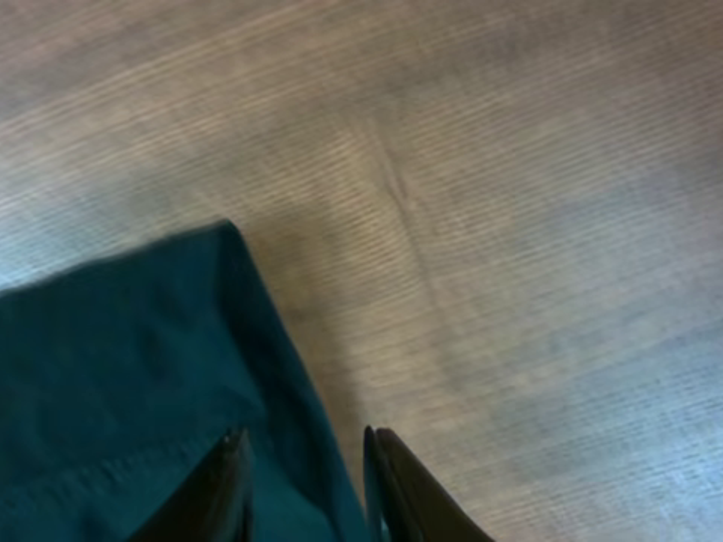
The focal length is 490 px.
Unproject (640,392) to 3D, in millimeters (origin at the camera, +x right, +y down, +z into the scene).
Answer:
(87, 38, 161)

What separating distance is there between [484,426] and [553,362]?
0.030 m

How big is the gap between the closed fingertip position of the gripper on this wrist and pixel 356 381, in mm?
66

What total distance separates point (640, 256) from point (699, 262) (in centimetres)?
1.8

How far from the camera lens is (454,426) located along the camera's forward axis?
0.161 m

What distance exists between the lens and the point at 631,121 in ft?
0.529

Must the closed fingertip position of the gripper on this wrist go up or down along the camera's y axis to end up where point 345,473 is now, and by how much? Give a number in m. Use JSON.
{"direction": "down", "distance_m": 0.031}

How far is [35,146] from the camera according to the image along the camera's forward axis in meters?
0.158

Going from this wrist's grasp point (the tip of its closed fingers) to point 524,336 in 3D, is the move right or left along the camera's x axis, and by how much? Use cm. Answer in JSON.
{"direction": "right", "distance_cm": 6.0}

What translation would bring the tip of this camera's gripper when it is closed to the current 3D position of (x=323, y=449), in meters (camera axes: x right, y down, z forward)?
(-0.004, 0.023, 0.064)

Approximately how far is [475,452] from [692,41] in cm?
14.6

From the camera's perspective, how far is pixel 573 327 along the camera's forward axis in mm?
161

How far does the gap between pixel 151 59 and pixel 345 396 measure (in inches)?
5.14

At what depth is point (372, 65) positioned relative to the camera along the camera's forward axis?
16.0 centimetres

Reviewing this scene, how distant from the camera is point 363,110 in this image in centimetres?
16.0

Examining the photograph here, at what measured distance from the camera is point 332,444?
0.159 m

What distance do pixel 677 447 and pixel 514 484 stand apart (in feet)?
0.169

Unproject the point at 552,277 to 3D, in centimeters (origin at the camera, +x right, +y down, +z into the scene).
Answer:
(6.0, 0.2, 16.1)

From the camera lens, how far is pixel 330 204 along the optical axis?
160 millimetres

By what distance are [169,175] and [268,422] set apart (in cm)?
8.9

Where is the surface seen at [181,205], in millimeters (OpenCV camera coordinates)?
(-61, -22, 159)

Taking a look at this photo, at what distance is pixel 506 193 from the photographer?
0.161m
